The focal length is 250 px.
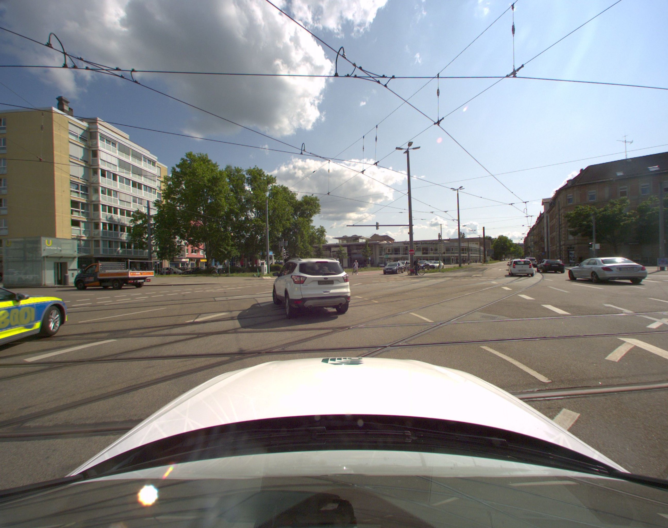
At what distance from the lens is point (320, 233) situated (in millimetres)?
55530

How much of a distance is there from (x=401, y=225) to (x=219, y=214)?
91.6ft

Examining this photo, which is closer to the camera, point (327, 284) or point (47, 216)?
point (327, 284)

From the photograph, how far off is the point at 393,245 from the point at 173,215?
56.3 metres

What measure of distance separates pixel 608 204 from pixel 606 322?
5106cm

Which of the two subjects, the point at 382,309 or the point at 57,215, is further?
the point at 57,215

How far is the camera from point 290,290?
6621mm

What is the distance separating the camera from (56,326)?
19.3ft

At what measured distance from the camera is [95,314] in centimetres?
838

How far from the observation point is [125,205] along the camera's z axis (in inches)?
1677

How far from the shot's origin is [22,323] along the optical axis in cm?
488

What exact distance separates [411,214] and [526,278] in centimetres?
1226

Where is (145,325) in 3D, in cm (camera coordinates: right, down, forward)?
(-503, 162, 651)

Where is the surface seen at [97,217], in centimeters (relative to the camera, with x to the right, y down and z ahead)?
(-3665, -671, 3803)

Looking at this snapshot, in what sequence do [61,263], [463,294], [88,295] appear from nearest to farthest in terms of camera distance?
1. [463,294]
2. [88,295]
3. [61,263]

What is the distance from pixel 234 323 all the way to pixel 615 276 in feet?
60.0

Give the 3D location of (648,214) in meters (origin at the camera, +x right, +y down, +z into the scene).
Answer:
(46.38, -7.05, 37.41)

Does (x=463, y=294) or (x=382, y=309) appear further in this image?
(x=463, y=294)

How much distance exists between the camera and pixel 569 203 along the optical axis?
5024cm

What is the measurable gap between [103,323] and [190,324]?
2.60m

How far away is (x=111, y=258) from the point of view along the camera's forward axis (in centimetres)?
3970

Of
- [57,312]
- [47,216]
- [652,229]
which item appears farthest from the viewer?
[652,229]

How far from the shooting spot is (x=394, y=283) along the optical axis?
57.6 feet
